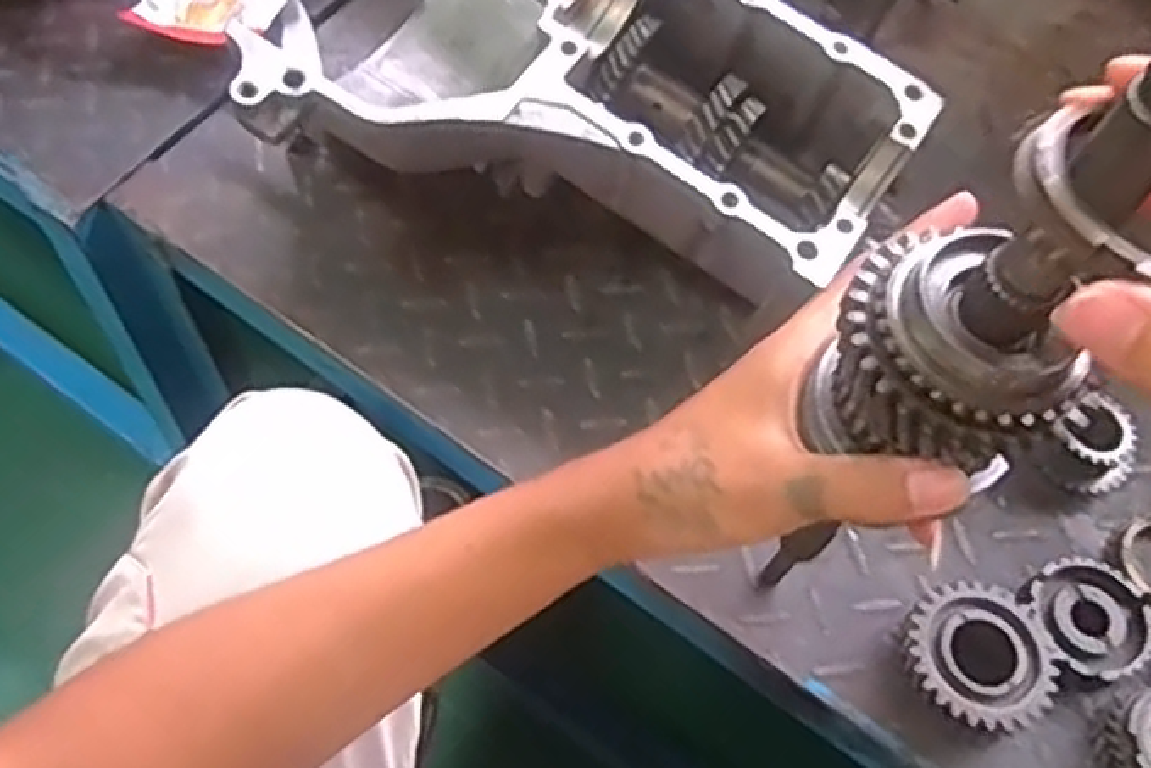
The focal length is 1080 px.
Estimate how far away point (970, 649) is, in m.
0.477
